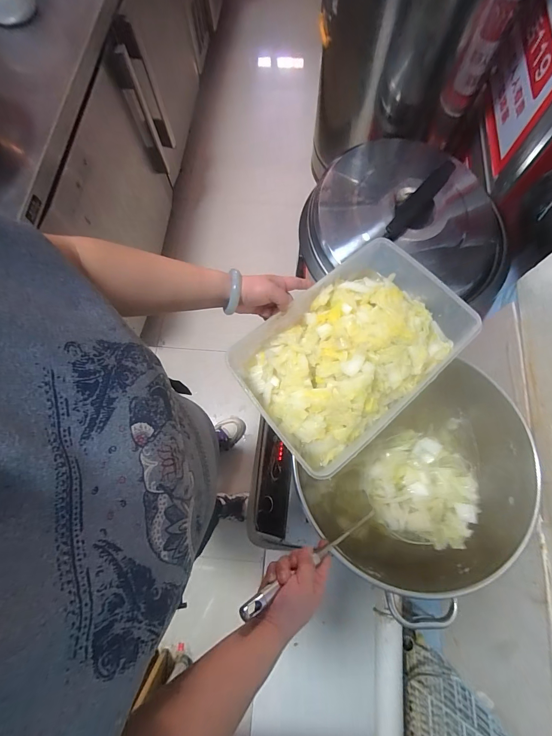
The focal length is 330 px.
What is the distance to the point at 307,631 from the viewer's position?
1.169 m

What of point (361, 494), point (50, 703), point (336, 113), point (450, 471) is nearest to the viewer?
point (50, 703)

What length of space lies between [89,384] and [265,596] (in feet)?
1.105

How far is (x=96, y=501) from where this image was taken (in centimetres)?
21.9

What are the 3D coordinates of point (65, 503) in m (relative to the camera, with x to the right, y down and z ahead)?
(-0.130, 0.084, 0.204)

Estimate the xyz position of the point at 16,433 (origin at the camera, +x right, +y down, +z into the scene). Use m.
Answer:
(-0.150, 0.038, 0.192)

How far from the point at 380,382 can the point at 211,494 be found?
289 millimetres

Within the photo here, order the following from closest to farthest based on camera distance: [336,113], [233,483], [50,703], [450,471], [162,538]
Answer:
[50,703]
[162,538]
[450,471]
[336,113]
[233,483]

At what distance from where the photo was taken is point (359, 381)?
48.5 centimetres

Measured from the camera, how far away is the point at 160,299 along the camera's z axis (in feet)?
1.463

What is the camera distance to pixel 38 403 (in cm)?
20.9

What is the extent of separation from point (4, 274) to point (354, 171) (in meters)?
0.880

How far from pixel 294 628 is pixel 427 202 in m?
0.786

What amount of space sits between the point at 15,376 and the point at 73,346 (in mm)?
40

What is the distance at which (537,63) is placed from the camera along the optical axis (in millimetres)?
690

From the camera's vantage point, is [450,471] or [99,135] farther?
[99,135]

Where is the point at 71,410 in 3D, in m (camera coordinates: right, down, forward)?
(-0.138, 0.029, 0.224)

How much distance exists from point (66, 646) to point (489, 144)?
3.825 ft

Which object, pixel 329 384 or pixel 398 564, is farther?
pixel 398 564

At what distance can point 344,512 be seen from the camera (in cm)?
67.7

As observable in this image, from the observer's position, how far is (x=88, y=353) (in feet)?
0.789

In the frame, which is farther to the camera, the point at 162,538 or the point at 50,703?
the point at 162,538

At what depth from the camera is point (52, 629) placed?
6.75 inches
